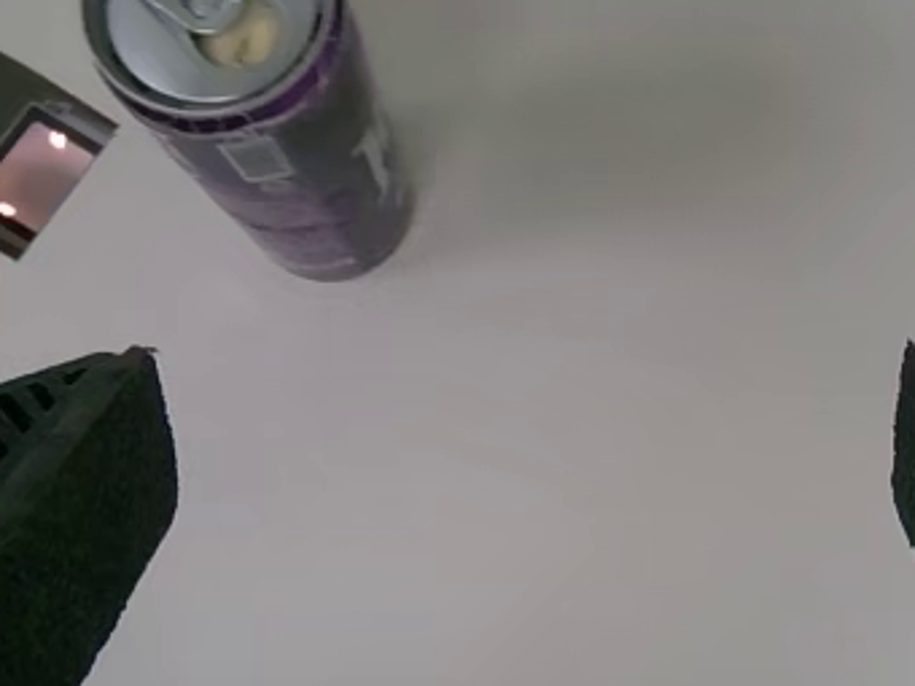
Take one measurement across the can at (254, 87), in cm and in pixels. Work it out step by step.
Physical span ≈ 5.4 cm
Edge pixels: (177, 163), (345, 0)
Span in the image = √((345 - 177)² + (163 - 0)²) = 234 px
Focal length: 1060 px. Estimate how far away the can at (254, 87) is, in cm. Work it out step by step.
Depth = focal length · physical span / span in the image = 1060 · 5.4 / 234 = 24.5 cm
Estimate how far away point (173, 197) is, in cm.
36.9
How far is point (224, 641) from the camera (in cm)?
34.0
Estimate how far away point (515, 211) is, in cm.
37.8
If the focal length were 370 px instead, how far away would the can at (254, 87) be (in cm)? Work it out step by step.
Depth = focal length · physical span / span in the image = 370 · 5.4 / 234 = 8.5 cm
